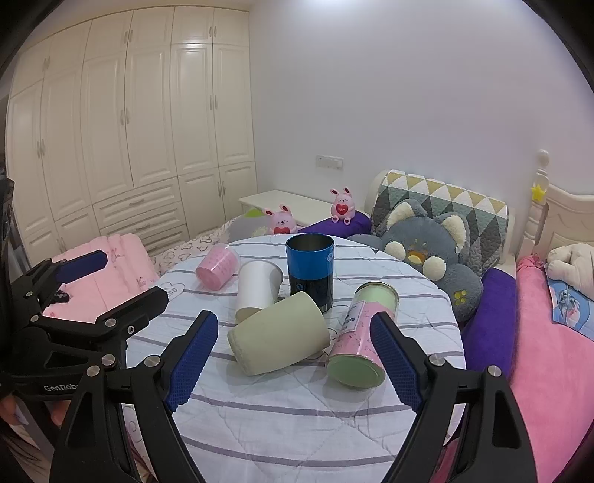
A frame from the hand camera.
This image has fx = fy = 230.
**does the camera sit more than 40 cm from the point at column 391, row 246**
Yes

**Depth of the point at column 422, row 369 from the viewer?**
I'd say 6.8 cm.

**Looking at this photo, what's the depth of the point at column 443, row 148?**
Its depth is about 85.0 cm.

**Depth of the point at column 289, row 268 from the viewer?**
Its depth is about 31.3 cm.

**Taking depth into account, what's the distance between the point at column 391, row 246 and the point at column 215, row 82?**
Roughly 194.7 cm.

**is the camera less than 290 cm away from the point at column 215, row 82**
Yes

